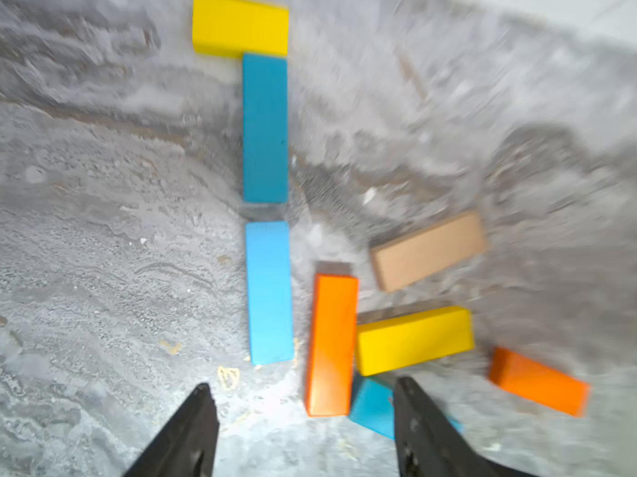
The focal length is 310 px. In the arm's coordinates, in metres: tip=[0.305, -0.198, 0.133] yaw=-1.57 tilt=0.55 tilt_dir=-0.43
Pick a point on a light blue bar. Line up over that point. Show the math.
Light blue bar: at (270, 290)
Spot straight below the gripper: (265, 306)
Offset right in the image ~ 0.003 m
Offset up in the image ~ 0.009 m
Image right, in the arm's axes = (cos(yaw), sin(yaw)) = (cos(-1.57), sin(-1.57)) = (0.001, -1.000)
Image up, in the arm's axes = (-sin(yaw), cos(yaw)) = (1.000, 0.001)
Move = offset right * image right + offset up * image up = 0.003 * (0.001, -1.000) + 0.009 * (1.000, 0.001) = (0.009, -0.003) m
Target = tip + move = (0.305, -0.198) + (0.009, -0.003) = (0.314, -0.201) m
Length of the move = sqrt(0.009**2 + (-0.003)**2) = 0.009 m
Lined up to begin with (within 0.02 m)? 0.009 < 0.02, so yes
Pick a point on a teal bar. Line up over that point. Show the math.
Teal bar: at (265, 128)
Spot straight below the gripper: (265, 306)
Offset right in the image ~ 0.000 m
Offset up in the image ~ 0.106 m
Image right, in the arm's axes = (cos(yaw), sin(yaw)) = (cos(-1.57), sin(-1.57)) = (0.001, -1.000)
Image up, in the arm's axes = (-sin(yaw), cos(yaw)) = (1.000, 0.001)
Move = offset right * image right + offset up * image up = 0.000 * (0.001, -1.000) + 0.106 * (1.000, 0.001) = (0.106, 0.000) m
Target = tip + move = (0.305, -0.198) + (0.106, 0.000) = (0.411, -0.198) m
Length of the move = sqrt(0.106**2 + 0.000**2) = 0.106 m
Lined up to begin with (within 0.02 m)? 0.106 >= 0.02, so no
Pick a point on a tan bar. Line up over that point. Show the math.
Tan bar: at (426, 250)
Spot straight below the gripper: (265, 306)
Offset right in the image ~ 0.116 m
Offset up in the image ~ 0.030 m
Image right, in the arm's axes = (cos(yaw), sin(yaw)) = (cos(-1.57), sin(-1.57)) = (0.001, -1.000)
Image up, in the arm's axes = (-sin(yaw), cos(yaw)) = (1.000, 0.001)
Move = offset right * image right + offset up * image up = 0.116 * (0.001, -1.000) + 0.030 * (1.000, 0.001) = (0.030, -0.116) m
Target = tip + move = (0.305, -0.198) + (0.030, -0.116) = (0.335, -0.314) m
Length of the move = sqrt(0.030**2 + (-0.116)**2) = 0.120 m
Lined up to begin with (within 0.02 m)? 0.120 >= 0.02, so no
